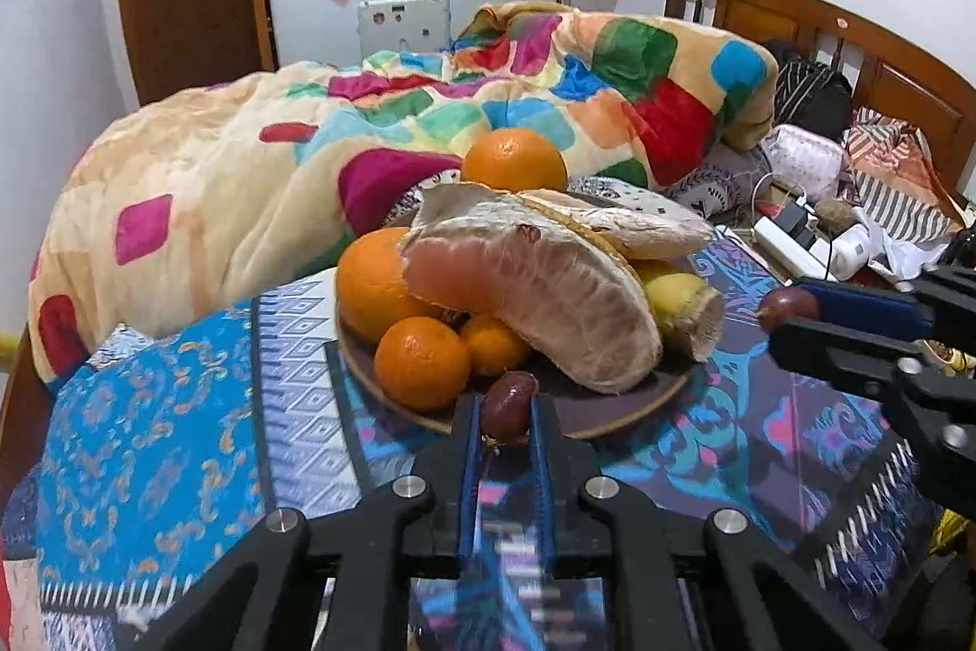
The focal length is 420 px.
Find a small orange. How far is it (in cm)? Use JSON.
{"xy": [508, 159], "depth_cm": 22.6}
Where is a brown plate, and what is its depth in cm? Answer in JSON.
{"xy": [587, 413], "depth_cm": 16.2}
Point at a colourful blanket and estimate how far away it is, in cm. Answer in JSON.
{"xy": [214, 195], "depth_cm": 37.3}
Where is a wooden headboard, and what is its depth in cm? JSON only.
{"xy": [783, 15], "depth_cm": 86.8}
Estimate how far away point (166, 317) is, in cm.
33.1
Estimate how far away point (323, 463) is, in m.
0.160
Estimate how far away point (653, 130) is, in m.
0.542
